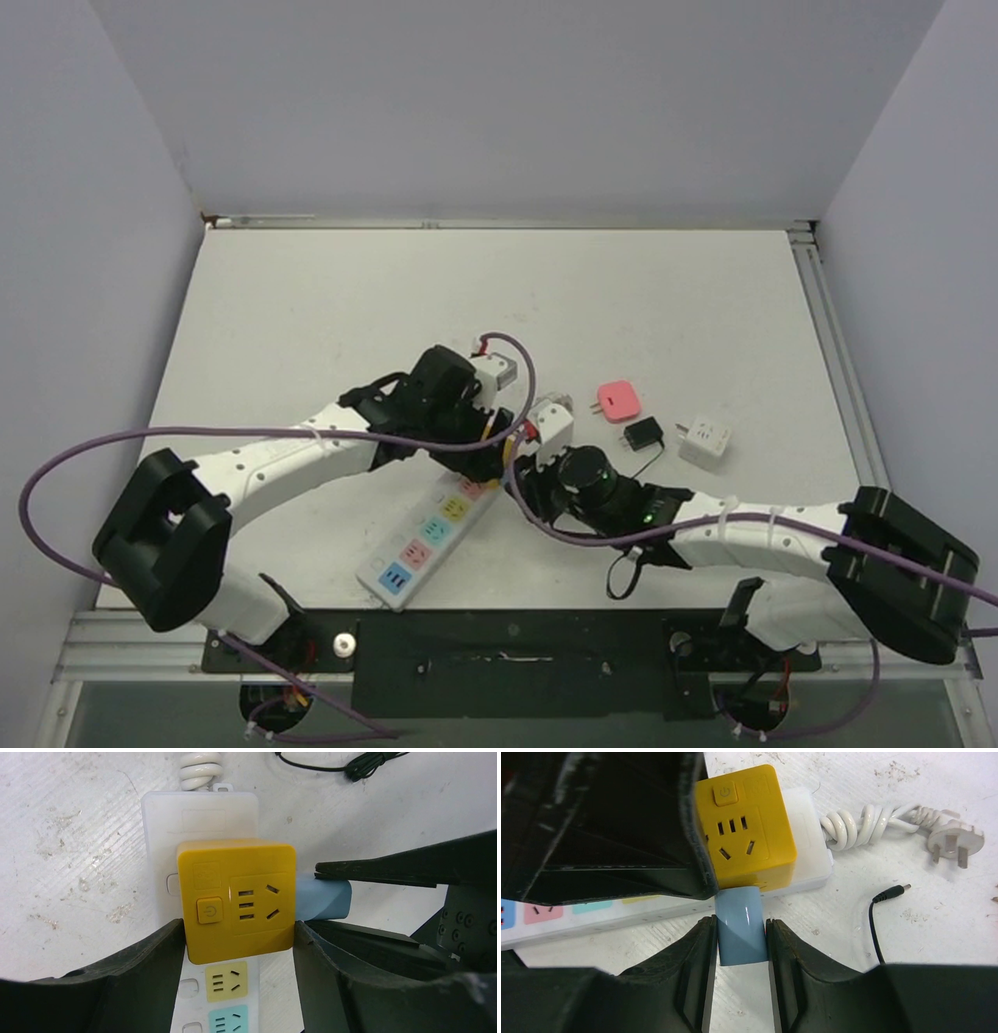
If you stretched a string from pixel <586, 832> straight to pixel <703, 968>, how long would it be?
Looks like 64 mm.
Which of pixel <790, 993> or the blue plug near <738, 905> is the shorter distance from the camera?
Pixel <790, 993>, I think.
Determine the distance from pixel <790, 993> to the blue plug near <738, 905>.
About 63 mm, straight-line.
Need depth of pixel <683, 812> from the camera.
The depth is 65 mm.
What distance is pixel <703, 968> from the camera at?
The depth is 104 mm.
Is pixel <586, 832> further back in the scene than pixel <947, 809>?
Nope.
What's the depth to pixel <816, 768>?
Estimated at 234 mm.
Could you estimate how far pixel <740, 989> is from the camera?
It's about 203 mm away.
